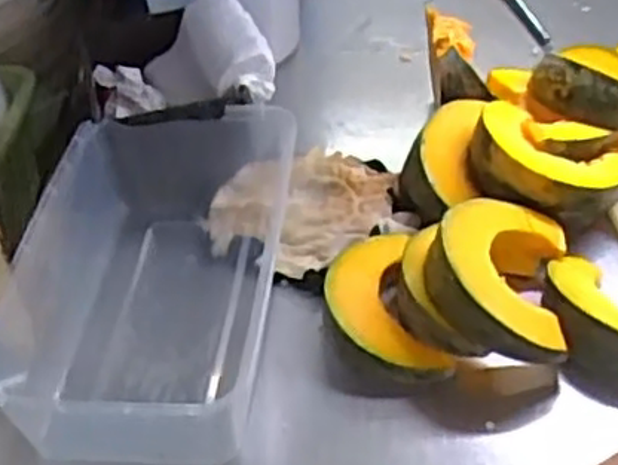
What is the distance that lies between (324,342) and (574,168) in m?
0.214

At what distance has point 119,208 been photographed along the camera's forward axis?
0.727 meters

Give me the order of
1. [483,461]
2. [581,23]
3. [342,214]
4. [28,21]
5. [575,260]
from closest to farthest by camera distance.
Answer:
[483,461]
[575,260]
[342,214]
[581,23]
[28,21]

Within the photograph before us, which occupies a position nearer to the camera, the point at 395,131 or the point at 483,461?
the point at 483,461

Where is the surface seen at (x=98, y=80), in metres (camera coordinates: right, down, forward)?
(-0.183, -0.132, 0.814)

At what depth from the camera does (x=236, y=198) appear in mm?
733

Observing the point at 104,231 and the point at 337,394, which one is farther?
the point at 104,231

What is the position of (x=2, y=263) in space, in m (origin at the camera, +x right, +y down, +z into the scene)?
(-0.187, 0.019, 0.580)

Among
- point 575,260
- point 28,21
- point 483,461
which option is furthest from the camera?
point 28,21

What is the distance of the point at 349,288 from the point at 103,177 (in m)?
0.215

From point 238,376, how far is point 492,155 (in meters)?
0.237

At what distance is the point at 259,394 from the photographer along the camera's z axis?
0.590 metres

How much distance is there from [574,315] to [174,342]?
259 millimetres

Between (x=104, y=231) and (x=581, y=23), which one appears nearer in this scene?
(x=104, y=231)

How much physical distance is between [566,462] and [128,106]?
44.6cm

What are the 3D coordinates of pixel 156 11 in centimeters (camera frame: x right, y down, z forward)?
(-13.6, -19.7, 82.6)

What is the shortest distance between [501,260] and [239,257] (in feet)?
0.614

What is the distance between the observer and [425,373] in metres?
0.589

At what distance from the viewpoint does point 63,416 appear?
508 mm

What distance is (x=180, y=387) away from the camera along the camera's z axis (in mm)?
587

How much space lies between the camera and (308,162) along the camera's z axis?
74.9 cm

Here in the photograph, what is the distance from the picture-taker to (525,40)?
3.028ft

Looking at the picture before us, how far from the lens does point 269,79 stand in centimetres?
73.3
